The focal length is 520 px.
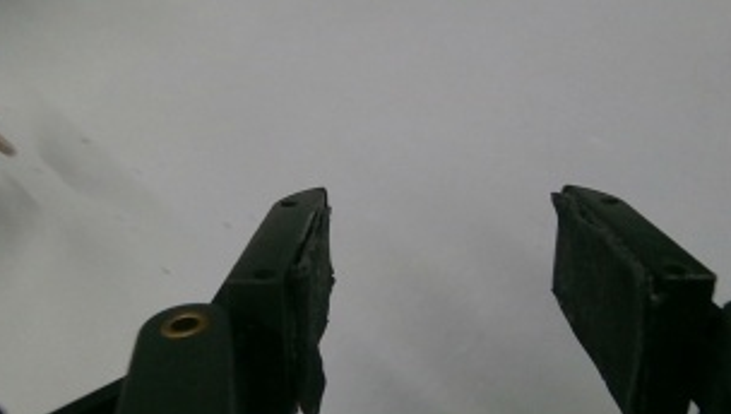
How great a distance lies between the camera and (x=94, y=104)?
0.827 ft

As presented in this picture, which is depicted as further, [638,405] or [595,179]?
[595,179]

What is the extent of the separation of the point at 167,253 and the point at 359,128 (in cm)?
9.0

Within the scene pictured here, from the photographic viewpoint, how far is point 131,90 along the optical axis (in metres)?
0.254

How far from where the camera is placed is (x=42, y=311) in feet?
0.639

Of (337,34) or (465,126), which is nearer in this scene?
(465,126)

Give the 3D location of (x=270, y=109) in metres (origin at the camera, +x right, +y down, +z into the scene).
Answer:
(-0.042, -0.043, 0.234)

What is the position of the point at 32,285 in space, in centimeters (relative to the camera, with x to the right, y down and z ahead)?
(-12.3, 2.9, 20.2)

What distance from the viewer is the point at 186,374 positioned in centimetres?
6.2

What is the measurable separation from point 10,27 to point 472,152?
0.268 metres

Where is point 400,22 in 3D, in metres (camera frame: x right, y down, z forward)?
(0.018, -0.091, 0.254)

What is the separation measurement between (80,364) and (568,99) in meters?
0.208

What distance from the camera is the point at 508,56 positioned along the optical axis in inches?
9.10

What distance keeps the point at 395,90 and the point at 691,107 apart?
122mm

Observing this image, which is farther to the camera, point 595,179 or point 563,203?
point 595,179

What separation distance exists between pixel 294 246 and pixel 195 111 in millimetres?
179

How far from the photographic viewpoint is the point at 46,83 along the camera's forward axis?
266mm

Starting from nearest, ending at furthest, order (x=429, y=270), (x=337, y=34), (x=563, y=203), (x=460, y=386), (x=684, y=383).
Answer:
(x=684, y=383) < (x=563, y=203) < (x=460, y=386) < (x=429, y=270) < (x=337, y=34)

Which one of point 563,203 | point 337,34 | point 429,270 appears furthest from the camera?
point 337,34

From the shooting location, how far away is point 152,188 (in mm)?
219

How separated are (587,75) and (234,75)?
0.529 feet

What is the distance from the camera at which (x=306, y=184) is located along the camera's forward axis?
0.208m

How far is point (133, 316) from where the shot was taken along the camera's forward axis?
0.617ft
